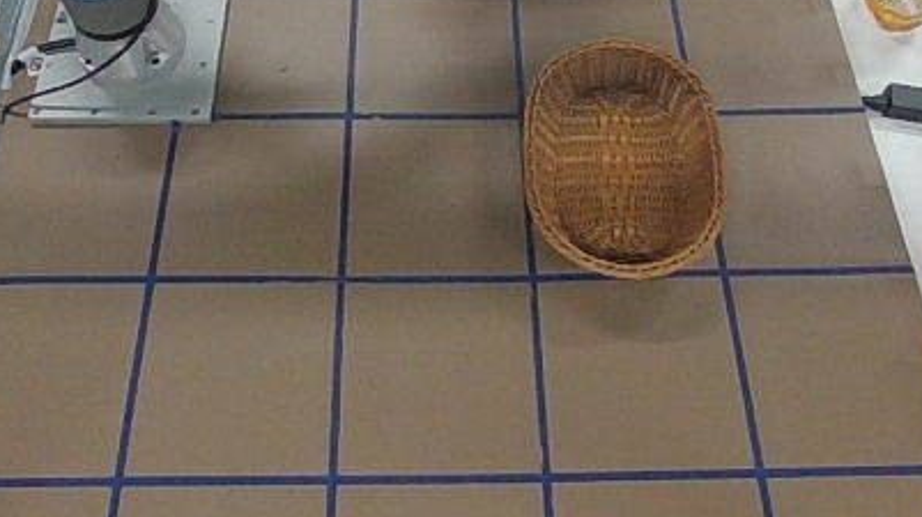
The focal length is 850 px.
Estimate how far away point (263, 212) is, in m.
1.109
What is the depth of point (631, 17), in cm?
126.4
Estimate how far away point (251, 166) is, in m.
1.145
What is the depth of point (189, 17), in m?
1.239
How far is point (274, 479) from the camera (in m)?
0.945
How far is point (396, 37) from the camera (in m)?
1.251
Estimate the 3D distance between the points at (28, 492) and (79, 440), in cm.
7.2
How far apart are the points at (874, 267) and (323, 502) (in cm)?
72.7
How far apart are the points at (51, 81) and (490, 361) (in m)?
0.721
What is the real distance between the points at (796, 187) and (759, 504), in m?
0.409
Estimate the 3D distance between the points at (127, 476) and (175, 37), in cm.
58.0
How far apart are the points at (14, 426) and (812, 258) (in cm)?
98.1
